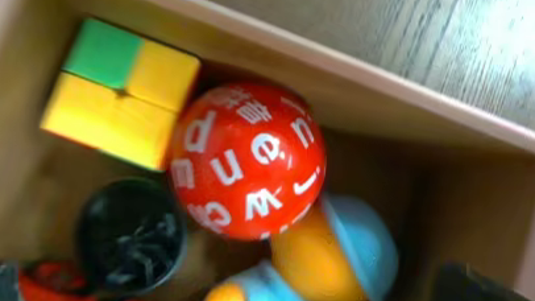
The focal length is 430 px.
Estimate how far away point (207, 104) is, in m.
0.169
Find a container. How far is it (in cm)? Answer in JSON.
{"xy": [471, 181], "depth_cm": 17.4}
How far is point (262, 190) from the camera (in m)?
0.160
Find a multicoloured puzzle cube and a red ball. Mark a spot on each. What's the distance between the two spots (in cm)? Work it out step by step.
Multicoloured puzzle cube: pixel (125, 81), depth ≈ 17.7 cm
Red ball: pixel (248, 152), depth ≈ 15.8 cm
Difference across the image ≈ 5.7 cm
Depth difference = 17.7 − 15.8 = 1.9 cm
Straight-line distance = √(difference across the image² + depth difference²) = √(5.7² + 1.9²) = 6.0 cm
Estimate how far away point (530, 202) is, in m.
0.138
